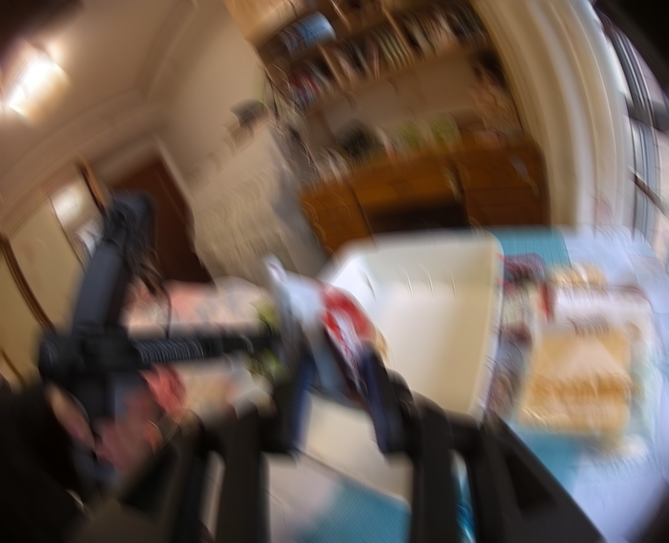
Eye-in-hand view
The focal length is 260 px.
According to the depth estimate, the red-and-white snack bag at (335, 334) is 109mm from the camera.
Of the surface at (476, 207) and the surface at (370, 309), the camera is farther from the surface at (476, 207).
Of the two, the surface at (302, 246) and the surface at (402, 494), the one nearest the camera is the surface at (402, 494).
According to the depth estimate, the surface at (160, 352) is 96mm from the camera.
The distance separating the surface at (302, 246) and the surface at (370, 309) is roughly 1172mm.
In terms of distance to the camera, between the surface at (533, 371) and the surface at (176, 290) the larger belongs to the surface at (176, 290).
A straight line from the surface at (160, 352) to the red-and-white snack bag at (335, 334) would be 82mm long.
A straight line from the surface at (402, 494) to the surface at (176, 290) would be 2047mm long.
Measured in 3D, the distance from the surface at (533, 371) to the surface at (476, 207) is 901mm.
